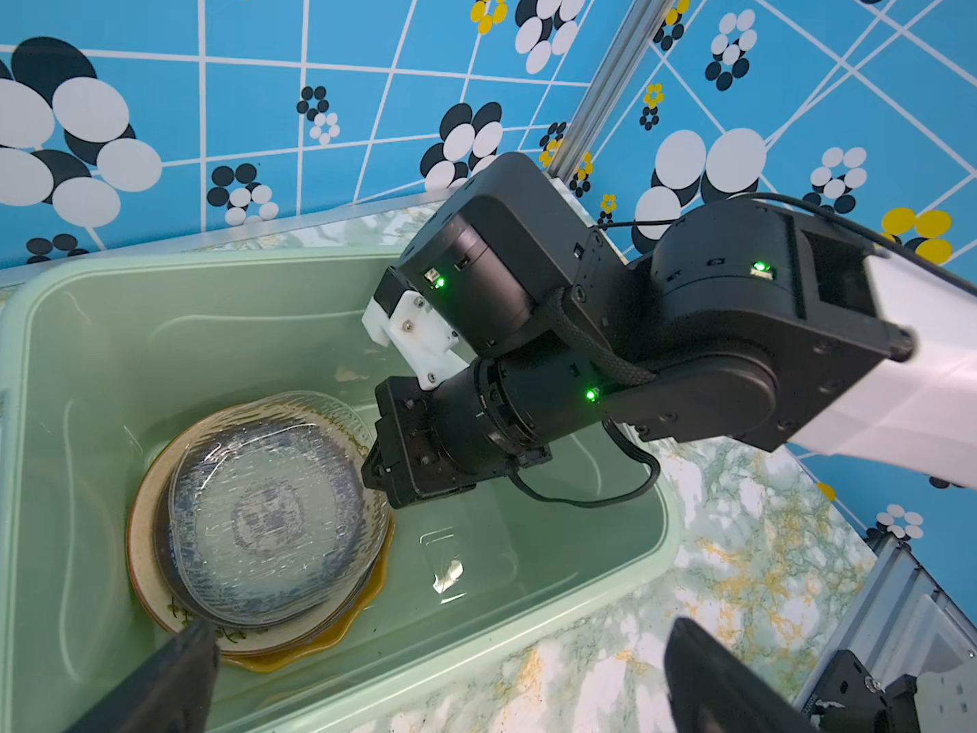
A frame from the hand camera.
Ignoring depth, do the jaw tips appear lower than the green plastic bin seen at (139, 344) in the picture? yes
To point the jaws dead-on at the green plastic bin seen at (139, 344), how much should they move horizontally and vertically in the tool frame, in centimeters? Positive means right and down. [-19.6, 2.8]
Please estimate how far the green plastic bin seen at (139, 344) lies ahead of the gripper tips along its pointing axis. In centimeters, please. 22.2
